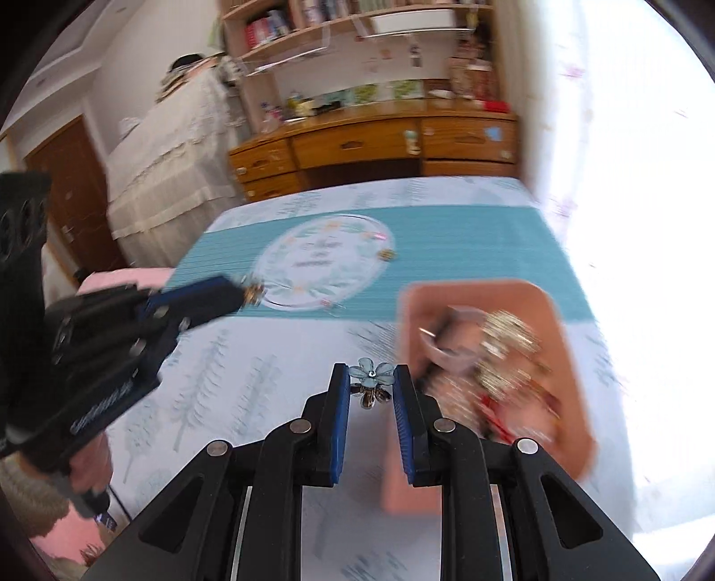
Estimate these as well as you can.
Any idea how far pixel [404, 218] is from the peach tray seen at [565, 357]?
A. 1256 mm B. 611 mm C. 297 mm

C

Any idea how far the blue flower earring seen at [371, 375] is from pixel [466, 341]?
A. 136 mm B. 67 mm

A

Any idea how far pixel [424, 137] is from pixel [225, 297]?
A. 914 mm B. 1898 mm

A

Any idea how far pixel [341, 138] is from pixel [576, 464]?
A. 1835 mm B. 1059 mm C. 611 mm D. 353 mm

B

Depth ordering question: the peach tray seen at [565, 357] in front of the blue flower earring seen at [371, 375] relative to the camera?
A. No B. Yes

A

